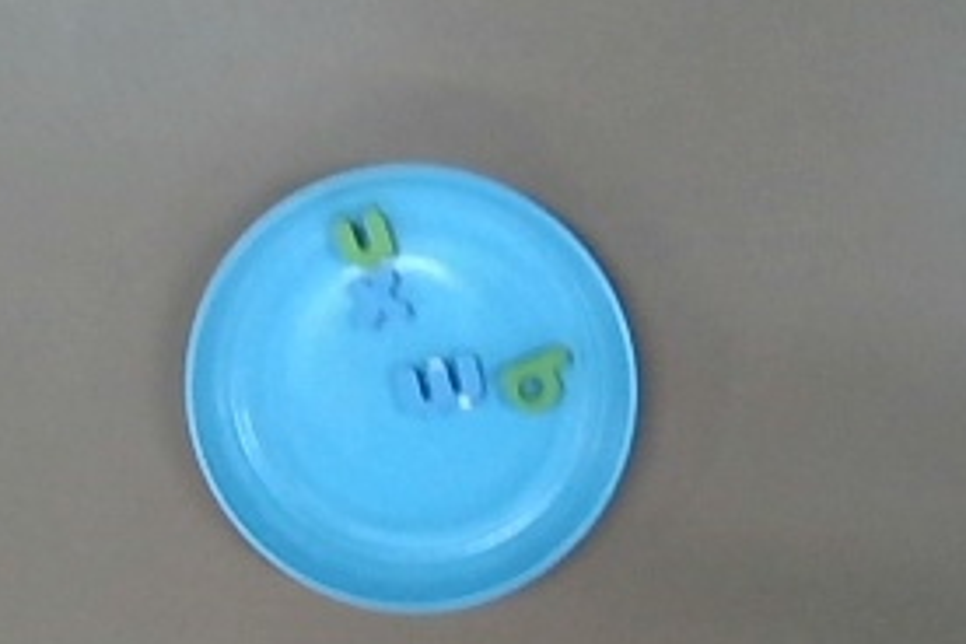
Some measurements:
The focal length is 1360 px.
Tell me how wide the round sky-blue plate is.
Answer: 201 mm
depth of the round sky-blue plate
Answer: 629 mm
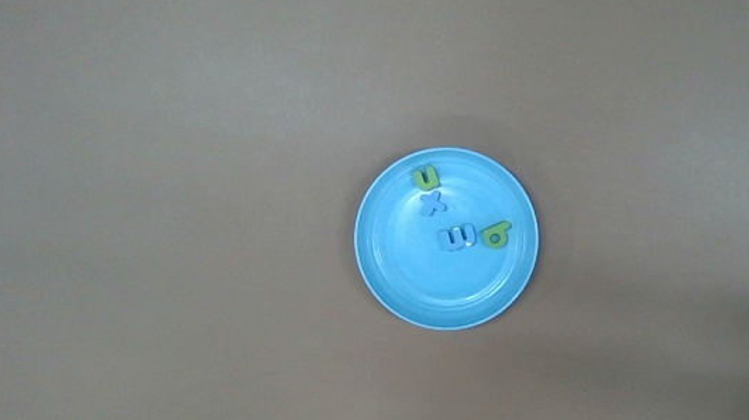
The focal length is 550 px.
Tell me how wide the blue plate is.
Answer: 202 mm
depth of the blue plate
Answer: 621 mm
